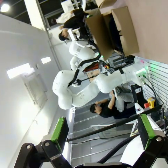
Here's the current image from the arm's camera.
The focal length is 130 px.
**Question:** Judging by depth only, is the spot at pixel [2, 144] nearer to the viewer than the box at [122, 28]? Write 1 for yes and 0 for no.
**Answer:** 0

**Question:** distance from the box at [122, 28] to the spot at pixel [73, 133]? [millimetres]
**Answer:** Approximately 3741 mm.

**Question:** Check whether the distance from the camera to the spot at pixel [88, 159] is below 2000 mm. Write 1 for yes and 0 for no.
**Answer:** 0

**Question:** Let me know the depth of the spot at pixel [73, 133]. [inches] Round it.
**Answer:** 149 in, roughly.

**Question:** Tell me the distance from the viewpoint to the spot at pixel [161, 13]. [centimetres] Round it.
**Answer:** It's about 30 cm away.

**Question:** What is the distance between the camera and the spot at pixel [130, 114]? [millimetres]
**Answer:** 2993 mm from the camera.

